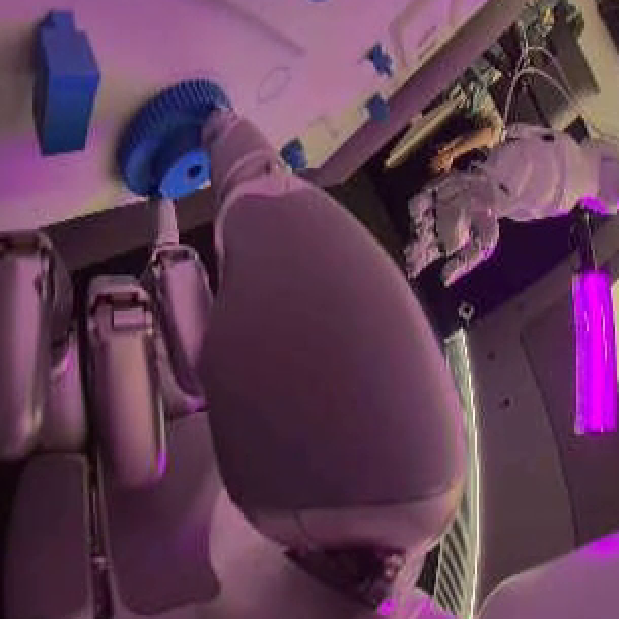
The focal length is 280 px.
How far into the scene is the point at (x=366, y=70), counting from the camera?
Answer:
0.20 meters
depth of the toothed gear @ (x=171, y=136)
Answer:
0.09 meters
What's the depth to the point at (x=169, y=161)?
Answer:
0.09 meters
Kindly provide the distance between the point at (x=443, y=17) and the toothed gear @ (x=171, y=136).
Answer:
0.25 meters
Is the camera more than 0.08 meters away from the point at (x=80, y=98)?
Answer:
No
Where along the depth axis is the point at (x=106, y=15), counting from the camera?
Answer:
0.04 meters
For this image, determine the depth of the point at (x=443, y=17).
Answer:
0.18 meters
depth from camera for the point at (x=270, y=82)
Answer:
0.13 meters
